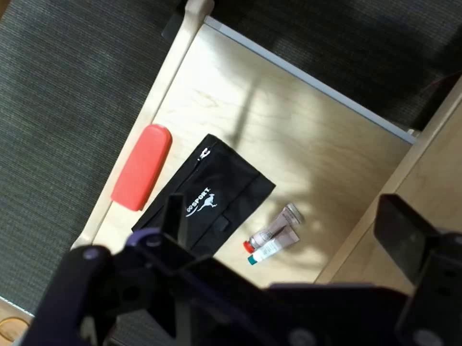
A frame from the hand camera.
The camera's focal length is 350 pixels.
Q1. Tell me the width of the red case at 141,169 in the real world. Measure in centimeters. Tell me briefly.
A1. For the red case at 141,169, the width is 4.3 centimeters.

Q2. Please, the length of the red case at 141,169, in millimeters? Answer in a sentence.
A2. The longest measurement of the red case at 141,169 is around 114 millimeters.

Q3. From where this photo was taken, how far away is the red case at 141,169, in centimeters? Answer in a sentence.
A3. The camera is separated from the red case at 141,169 by 43.7 centimeters.

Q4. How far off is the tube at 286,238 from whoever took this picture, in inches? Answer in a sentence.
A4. The z-distance from the camera to the tube at 286,238 is 17.4 inches.

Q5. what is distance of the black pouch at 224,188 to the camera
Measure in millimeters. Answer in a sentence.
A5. The camera sees the black pouch at 224,188 at a depth of 430 millimeters.

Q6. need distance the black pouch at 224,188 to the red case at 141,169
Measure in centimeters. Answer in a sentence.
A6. The distance of the black pouch at 224,188 from the red case at 141,169 is about 10.6 centimeters.

